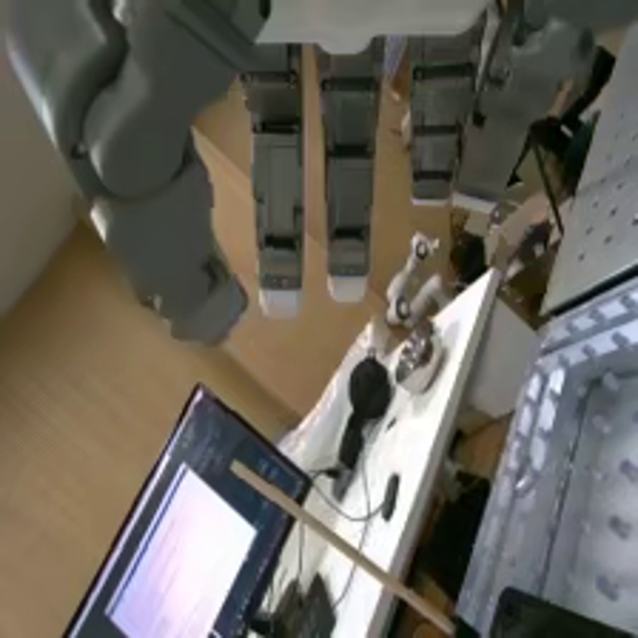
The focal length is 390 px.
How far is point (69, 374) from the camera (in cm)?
239.1
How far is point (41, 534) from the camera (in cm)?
220.9
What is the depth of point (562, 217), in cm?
182.4
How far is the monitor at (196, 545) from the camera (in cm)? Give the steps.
Real size ≈ 33.2 cm
Edge pixels: (129, 510), (268, 583)
Size in the image = √((268 - 129)² + (583 - 510)²) = 157 px
Distance from the camera = focal length · real size / size in the image = 390 · 33.2 / 157 = 82.5 cm
